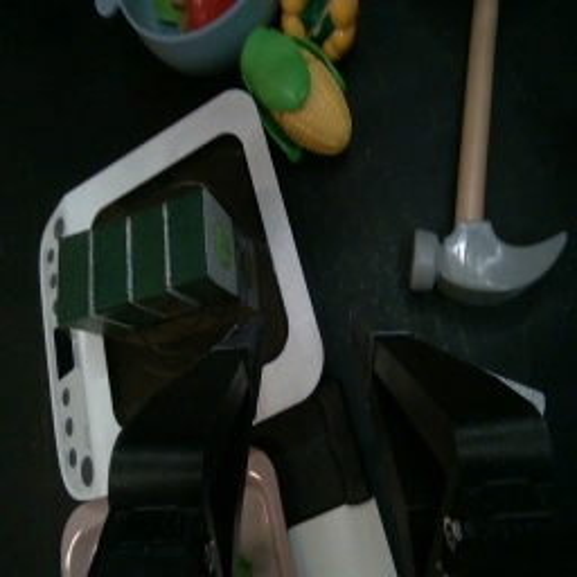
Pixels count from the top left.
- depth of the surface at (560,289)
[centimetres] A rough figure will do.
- 20 centimeters
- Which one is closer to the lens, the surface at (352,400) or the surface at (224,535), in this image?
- the surface at (224,535)
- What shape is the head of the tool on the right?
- It has a round, blunt face on one side and a curved, pointed claw on the other.
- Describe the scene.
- A black two-jawed gripper reaches over a dark surface. Below it are a white-rimmed tray holding a green block-like object, a hammer with a wooden handle, and a toy corn cob. A blue-grey bowl with colourful items sits at the top, and part of a pink container shows at the bottom.
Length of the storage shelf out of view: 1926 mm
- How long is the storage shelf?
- The storage shelf is 1926 mm long.
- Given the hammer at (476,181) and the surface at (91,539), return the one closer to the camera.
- the hammer at (476,181)
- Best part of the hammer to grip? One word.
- Handle
